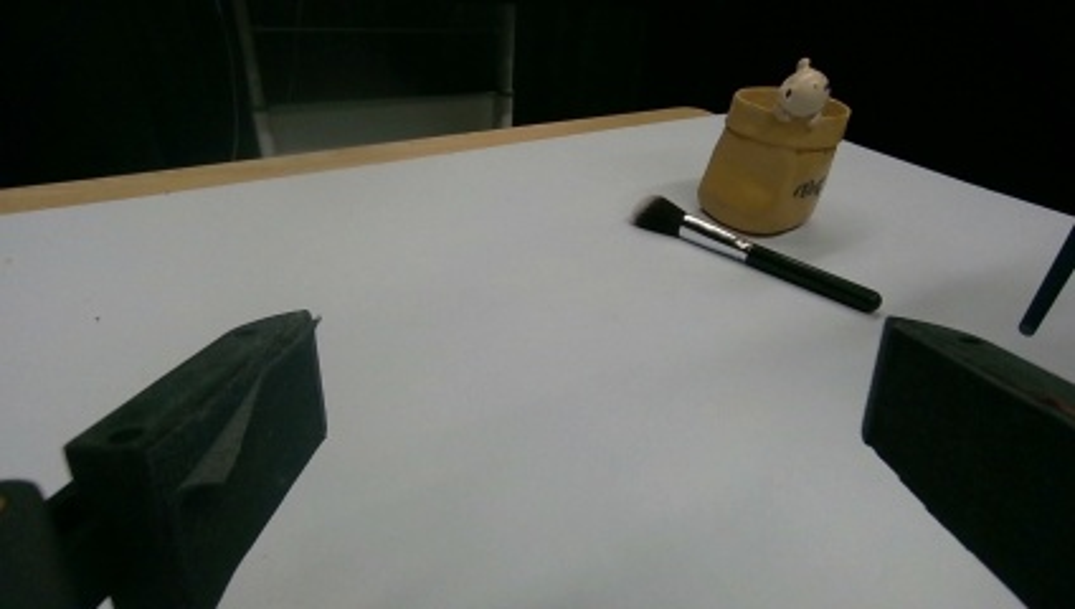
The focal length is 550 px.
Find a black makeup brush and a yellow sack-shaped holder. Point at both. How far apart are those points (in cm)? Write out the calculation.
Black makeup brush: pixel (663, 219), depth: about 35.2 cm
Yellow sack-shaped holder: pixel (772, 161), depth: about 33.6 cm
Difference in the image plane: about 7.2 cm
Depth difference = 35.2 - 33.6 = 1.6 cm
Distance = sqrt(difference in the image plane^2 + depth difference^2) = sqrt(7.2^2 + 1.6^2) = 7.4 cm
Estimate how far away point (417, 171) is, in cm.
41.9
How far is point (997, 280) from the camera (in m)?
0.34
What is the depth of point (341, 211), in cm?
35.3
